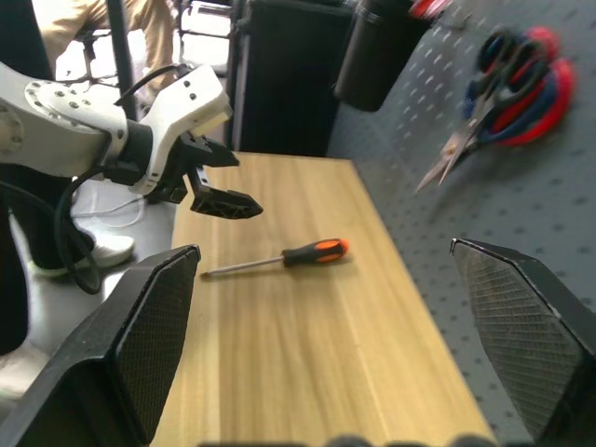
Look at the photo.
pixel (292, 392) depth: 32.0cm.
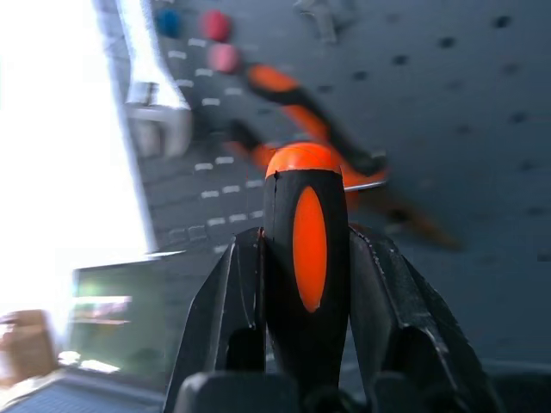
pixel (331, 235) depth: 8.6cm.
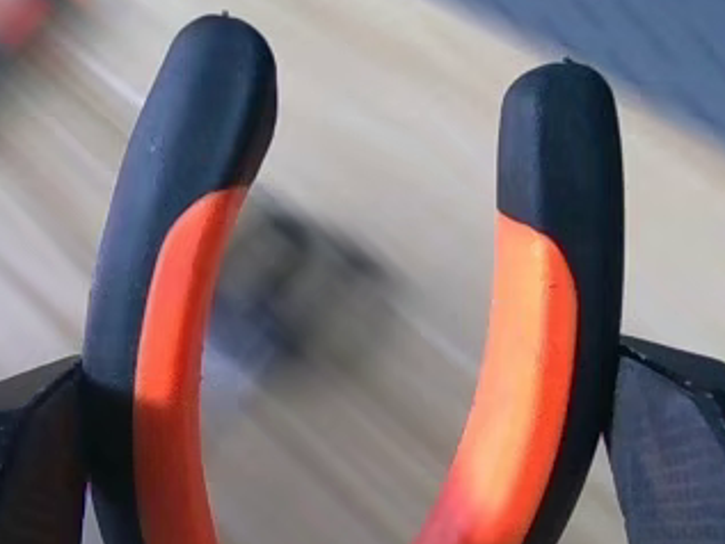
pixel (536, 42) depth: 31.0cm.
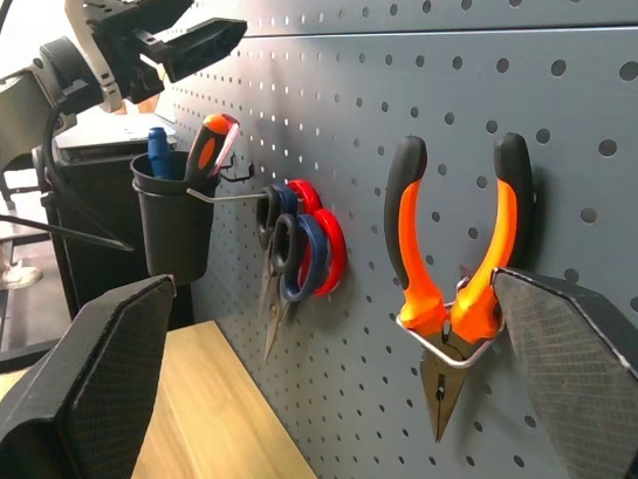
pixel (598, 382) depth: 7.2cm.
